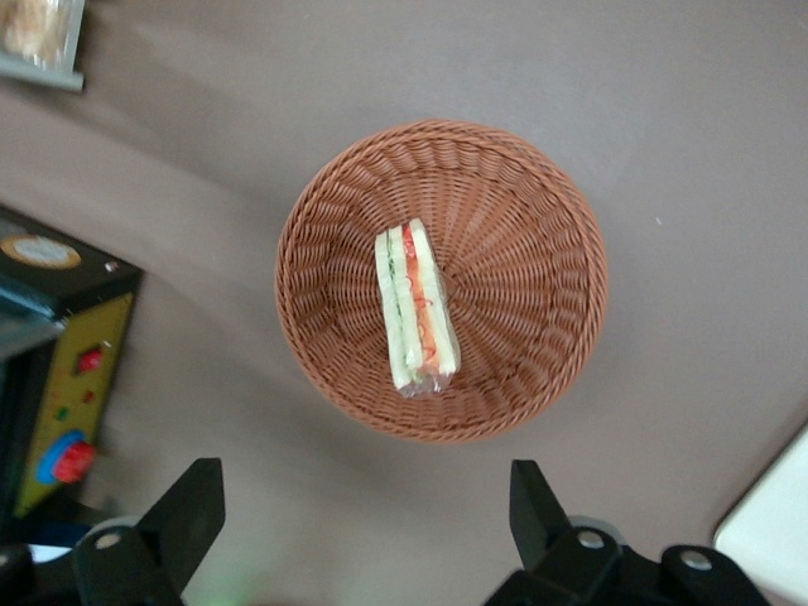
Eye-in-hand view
up-down alignment to the basket at pixel (530, 253), tool frame (cm; positive means up) = 5.5
camera-to-basket at pixel (530, 253) distance (cm) = 45.9
the basket at pixel (530, 253) left-right relation to gripper = right
